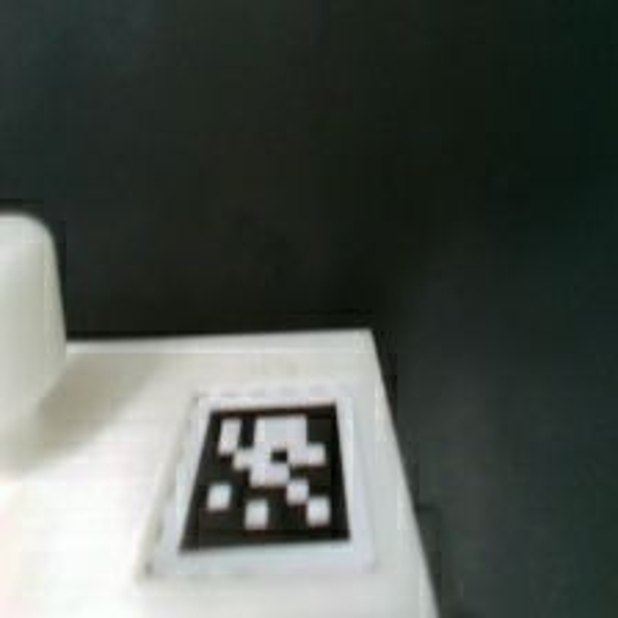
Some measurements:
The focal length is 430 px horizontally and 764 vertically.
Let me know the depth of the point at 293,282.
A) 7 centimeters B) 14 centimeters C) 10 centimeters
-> C
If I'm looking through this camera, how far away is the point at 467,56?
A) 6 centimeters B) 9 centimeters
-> B
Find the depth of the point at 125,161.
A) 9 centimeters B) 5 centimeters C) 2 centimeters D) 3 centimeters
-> A
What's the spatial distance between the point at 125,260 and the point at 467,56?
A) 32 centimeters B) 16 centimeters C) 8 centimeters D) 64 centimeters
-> C
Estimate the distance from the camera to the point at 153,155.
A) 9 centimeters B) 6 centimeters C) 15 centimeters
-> A
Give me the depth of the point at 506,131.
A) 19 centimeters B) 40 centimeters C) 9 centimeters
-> C
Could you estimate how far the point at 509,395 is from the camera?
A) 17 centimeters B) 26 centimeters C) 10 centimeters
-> C
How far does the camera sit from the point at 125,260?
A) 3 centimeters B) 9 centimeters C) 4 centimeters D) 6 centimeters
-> B
